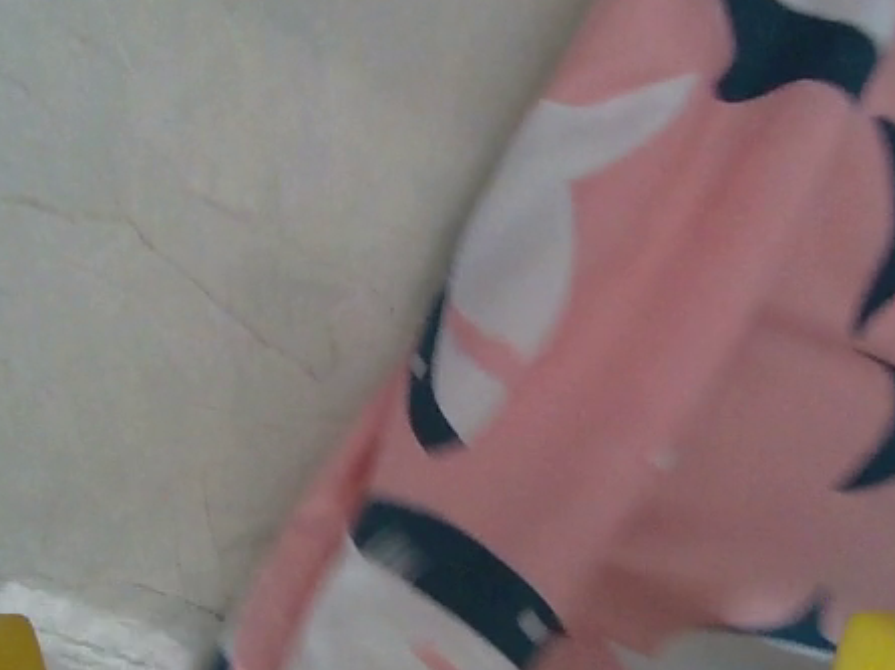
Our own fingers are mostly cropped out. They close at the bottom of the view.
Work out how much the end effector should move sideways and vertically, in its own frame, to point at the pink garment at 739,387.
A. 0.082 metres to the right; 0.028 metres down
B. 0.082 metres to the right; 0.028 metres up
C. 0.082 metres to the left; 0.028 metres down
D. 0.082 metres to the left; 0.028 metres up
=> A. 0.082 metres to the right; 0.028 metres down
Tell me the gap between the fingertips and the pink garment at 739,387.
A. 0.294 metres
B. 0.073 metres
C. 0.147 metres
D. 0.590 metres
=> C. 0.147 metres
